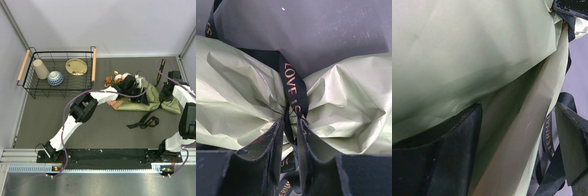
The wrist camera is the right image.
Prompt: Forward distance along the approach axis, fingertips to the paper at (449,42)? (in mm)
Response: 8 mm

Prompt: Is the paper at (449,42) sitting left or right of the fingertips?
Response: left

